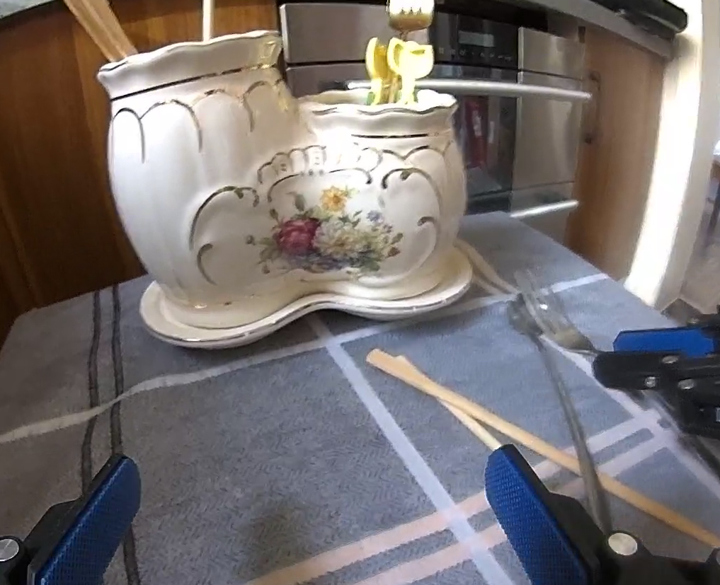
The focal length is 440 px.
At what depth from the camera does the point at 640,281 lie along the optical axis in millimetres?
1109

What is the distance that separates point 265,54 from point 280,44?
0.052 feet

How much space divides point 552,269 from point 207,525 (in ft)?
0.890

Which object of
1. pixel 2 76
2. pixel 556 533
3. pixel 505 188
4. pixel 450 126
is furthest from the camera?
pixel 505 188

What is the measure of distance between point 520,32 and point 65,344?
0.713m

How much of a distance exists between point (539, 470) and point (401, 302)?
0.104 metres

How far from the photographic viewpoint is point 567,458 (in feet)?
0.517

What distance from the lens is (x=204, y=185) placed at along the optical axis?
0.158 metres

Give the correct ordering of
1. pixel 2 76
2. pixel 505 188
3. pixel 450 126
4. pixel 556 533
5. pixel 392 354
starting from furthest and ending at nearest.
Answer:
pixel 505 188 > pixel 2 76 > pixel 392 354 > pixel 450 126 > pixel 556 533

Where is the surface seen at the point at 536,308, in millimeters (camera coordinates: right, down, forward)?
(108, 8, 252)

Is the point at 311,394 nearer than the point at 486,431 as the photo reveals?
No

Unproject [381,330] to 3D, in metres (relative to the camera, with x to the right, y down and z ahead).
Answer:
(0.012, 0.021, 0.236)

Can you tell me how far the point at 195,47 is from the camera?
0.136m

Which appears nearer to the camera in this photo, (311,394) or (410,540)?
(410,540)

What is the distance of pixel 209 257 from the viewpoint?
0.176 meters

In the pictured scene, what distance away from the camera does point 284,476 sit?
154mm

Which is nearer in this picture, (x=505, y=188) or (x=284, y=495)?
(x=284, y=495)

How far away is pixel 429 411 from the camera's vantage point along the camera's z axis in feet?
0.605

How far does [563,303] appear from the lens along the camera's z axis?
0.844 ft

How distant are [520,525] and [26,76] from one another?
49.0cm

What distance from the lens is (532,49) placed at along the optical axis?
59.5 centimetres

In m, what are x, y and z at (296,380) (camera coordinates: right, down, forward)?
(-0.030, 0.041, 0.201)

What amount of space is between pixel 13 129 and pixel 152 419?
0.357 metres
